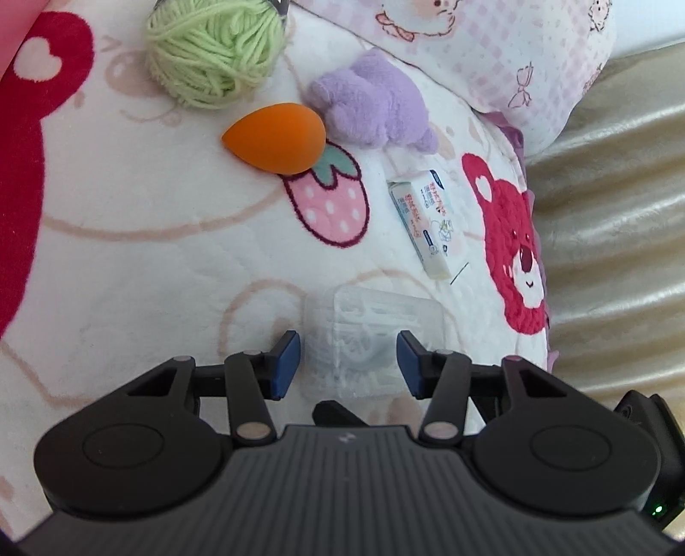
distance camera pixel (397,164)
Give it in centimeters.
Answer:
About 24.1 centimeters
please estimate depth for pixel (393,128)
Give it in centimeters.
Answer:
About 20.7 centimeters
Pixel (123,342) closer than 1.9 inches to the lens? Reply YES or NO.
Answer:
NO
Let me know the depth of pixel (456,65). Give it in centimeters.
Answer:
About 29.9 centimeters
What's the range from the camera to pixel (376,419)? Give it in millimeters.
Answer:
About 178 millimeters
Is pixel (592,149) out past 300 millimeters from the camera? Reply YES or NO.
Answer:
YES
